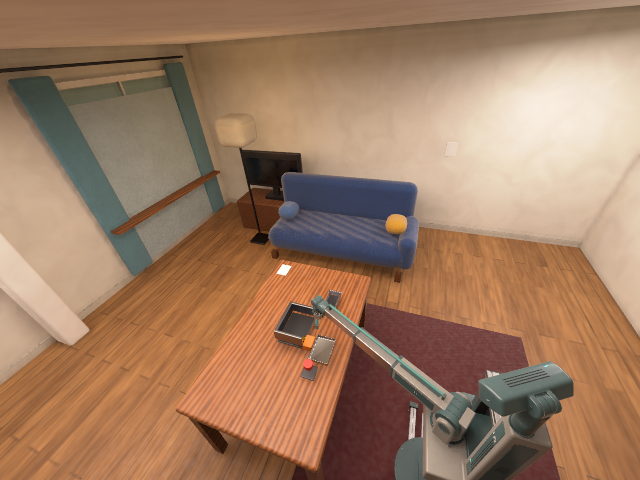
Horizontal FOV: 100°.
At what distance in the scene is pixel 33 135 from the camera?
265.2cm

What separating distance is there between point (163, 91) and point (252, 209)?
204.2 cm

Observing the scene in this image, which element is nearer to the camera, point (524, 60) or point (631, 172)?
point (524, 60)

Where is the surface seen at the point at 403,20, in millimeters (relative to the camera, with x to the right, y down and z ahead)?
(727, -1911, 2336)

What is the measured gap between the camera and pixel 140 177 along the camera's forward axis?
3.667m

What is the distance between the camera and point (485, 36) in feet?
9.688

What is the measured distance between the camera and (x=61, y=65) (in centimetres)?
269.5

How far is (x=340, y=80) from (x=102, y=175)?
3.230 m

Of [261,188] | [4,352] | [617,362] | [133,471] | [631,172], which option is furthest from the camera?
[261,188]

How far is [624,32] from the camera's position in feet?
8.575

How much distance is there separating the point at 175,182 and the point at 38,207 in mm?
1678

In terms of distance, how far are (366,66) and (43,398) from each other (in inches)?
198.66

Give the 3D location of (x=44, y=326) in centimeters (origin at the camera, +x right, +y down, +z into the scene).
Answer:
(-292.7, 91.9, 285.1)

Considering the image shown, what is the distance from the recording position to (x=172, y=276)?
151.94 inches

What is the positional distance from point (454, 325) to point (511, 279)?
3.911 feet

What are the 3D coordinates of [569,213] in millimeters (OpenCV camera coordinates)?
(3415, -363, 3673)

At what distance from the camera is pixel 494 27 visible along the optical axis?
2890mm

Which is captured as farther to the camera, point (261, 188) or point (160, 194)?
point (261, 188)

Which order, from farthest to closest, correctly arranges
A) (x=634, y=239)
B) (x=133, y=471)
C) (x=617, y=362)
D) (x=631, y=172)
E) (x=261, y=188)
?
(x=261, y=188)
(x=631, y=172)
(x=634, y=239)
(x=617, y=362)
(x=133, y=471)

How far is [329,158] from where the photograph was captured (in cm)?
437.7

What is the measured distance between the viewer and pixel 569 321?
2.904 metres

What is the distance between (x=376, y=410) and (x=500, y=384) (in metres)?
1.841

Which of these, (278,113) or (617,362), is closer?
(617,362)
